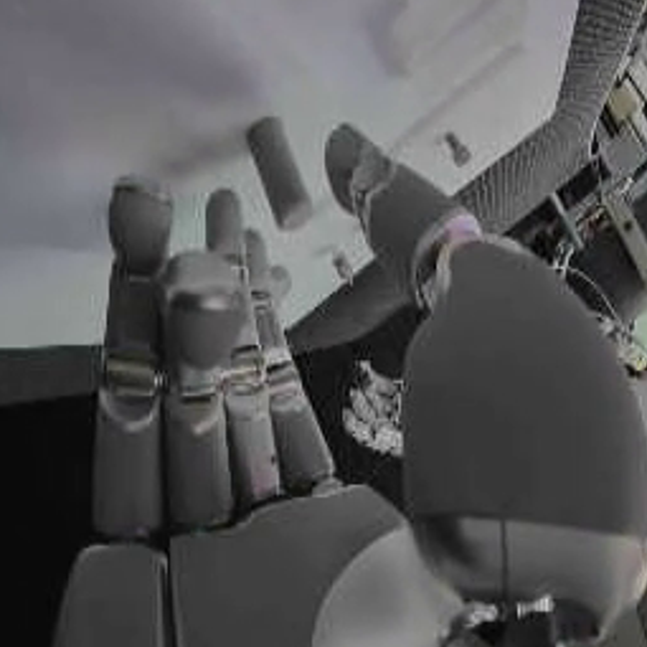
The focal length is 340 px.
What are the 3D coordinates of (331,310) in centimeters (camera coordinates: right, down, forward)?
(1.2, -1.6, 52.7)

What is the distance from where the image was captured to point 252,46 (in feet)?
0.35

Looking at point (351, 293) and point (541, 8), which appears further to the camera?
point (351, 293)

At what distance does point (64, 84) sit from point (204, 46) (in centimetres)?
4.8

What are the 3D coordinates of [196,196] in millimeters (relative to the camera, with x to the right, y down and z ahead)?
(-64, -50, 159)

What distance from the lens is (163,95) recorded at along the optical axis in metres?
0.10

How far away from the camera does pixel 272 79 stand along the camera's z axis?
0.12 m

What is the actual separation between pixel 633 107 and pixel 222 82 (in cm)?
171.8

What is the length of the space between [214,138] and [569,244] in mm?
1369

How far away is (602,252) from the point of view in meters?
1.02

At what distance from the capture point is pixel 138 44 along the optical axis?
3.30 inches

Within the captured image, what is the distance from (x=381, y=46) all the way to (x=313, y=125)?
4.7cm

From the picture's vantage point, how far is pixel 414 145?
0.22 meters

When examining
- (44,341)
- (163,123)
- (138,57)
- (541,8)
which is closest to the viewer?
(138,57)

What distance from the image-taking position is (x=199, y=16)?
3.45 inches

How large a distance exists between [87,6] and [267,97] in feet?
0.26

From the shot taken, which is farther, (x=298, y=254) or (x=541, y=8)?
(x=298, y=254)

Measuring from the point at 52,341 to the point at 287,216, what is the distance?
7.67 inches

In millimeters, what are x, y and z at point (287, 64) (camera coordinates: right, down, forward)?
(-15, -84, 122)

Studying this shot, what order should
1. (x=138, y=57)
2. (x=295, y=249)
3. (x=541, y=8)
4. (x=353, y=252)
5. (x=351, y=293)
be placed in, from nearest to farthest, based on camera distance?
(x=138, y=57) < (x=541, y=8) < (x=295, y=249) < (x=353, y=252) < (x=351, y=293)

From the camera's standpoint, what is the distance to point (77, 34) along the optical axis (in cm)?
7.0

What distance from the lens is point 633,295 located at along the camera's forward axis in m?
0.93

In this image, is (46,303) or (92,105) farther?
(46,303)
